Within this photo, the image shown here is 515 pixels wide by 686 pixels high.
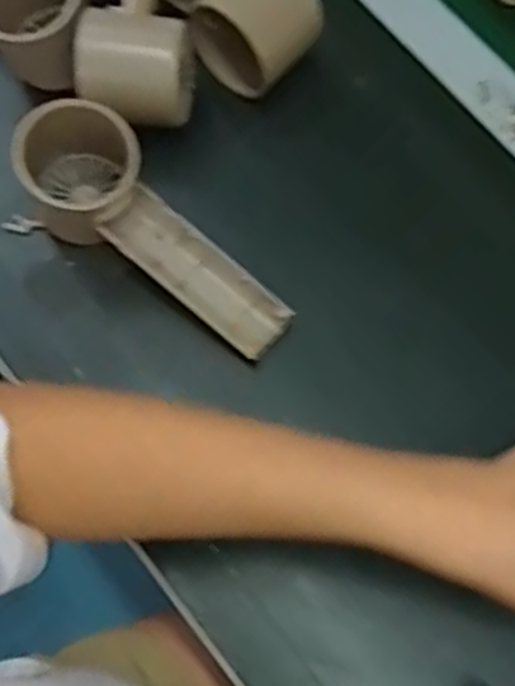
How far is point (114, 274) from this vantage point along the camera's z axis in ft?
1.471

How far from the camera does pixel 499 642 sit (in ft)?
1.249

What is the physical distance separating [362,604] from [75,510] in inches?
5.95

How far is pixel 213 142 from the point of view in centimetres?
50.1

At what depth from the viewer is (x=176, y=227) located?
43.9 centimetres

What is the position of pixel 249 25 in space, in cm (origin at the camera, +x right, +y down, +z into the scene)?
(-0.3, -17.2, 46.8)

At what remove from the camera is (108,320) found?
0.441 m

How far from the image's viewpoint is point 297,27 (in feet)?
1.571

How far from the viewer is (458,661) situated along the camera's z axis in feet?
1.246

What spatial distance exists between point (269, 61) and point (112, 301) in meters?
0.163

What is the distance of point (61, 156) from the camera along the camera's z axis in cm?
46.5

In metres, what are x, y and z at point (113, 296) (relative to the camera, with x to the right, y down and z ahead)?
(-0.076, -0.024, 0.445)

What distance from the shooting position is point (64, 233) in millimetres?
462

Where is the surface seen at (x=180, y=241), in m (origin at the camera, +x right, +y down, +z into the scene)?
(-0.040, -0.052, 0.440)
